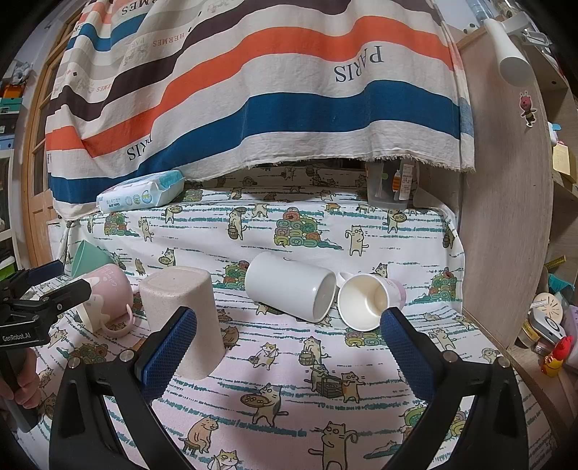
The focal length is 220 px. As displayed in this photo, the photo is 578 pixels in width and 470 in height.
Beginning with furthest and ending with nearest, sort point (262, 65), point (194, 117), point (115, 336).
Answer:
point (194, 117)
point (262, 65)
point (115, 336)

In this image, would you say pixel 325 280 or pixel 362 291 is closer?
pixel 325 280

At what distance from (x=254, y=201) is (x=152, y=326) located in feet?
0.935

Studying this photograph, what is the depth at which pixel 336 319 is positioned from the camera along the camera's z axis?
0.316 metres

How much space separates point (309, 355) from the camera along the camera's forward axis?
0.765ft

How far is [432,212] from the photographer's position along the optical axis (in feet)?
1.119

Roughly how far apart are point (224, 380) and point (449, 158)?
1.388 ft

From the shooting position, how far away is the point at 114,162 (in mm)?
422

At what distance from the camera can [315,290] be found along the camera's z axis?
0.270 metres

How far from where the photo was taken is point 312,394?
6.99 inches

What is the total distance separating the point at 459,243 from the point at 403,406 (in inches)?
11.71

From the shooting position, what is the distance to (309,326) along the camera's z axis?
289 mm

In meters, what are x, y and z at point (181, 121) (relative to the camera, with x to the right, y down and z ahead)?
(-0.221, -0.253, 0.370)

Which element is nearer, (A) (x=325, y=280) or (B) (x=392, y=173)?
(A) (x=325, y=280)

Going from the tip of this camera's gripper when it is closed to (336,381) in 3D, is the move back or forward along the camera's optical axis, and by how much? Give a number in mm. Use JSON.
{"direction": "forward", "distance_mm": 67}

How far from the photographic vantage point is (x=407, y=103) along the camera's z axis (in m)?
0.231

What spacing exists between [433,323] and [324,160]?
1.340 ft

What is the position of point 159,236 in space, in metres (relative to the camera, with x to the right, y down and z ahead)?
(-0.250, -0.013, 0.379)

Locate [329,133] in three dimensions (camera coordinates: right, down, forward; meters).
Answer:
(0.069, -0.185, 0.339)

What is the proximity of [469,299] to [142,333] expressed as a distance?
52.3 cm

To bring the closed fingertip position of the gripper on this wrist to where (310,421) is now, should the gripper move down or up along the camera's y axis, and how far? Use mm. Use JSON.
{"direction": "down", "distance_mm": 117}

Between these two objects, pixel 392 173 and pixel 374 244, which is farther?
pixel 374 244

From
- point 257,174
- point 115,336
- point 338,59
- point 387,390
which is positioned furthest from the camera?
point 257,174

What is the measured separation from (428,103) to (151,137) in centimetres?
55.3

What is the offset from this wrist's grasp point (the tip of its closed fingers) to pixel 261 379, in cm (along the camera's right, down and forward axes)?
(-3.0, 10.3, 6.8)

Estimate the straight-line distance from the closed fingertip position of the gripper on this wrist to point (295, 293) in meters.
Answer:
0.157

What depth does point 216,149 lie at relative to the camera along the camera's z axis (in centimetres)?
38.1
